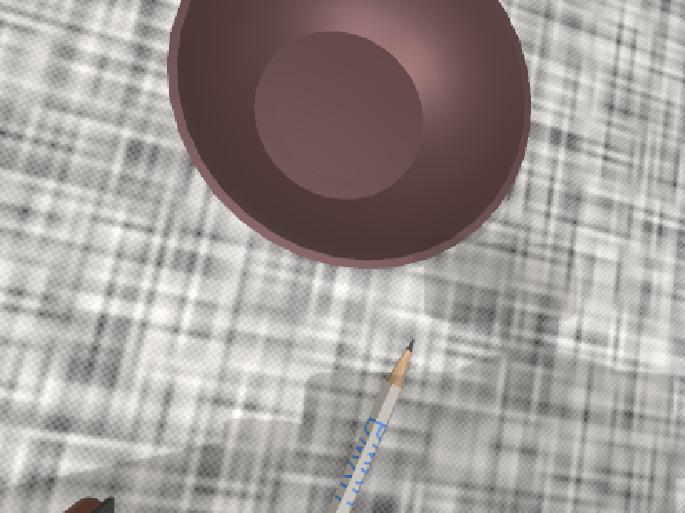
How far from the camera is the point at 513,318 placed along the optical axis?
25.0 cm

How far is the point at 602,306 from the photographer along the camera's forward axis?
261 mm

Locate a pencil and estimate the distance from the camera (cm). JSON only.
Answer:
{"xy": [347, 492], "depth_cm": 21.8}

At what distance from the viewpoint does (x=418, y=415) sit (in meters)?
0.235

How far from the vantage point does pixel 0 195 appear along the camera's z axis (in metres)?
0.208

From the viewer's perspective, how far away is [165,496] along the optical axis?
0.690 ft

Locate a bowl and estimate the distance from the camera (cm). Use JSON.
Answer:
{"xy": [349, 86], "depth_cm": 23.9}

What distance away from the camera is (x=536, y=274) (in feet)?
0.835

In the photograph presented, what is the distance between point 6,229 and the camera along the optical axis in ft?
0.681

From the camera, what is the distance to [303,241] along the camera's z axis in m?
0.202
